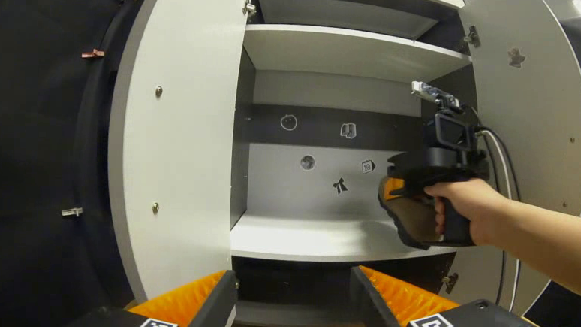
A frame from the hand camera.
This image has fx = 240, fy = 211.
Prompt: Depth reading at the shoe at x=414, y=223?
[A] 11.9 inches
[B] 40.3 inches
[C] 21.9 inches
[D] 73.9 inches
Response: [A]

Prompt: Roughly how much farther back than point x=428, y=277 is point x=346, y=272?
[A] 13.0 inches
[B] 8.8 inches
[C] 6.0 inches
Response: [C]

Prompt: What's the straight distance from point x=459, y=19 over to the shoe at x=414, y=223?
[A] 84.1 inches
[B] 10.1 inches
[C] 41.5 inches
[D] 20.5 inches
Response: [D]

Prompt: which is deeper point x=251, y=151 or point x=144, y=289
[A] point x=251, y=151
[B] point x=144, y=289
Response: [A]

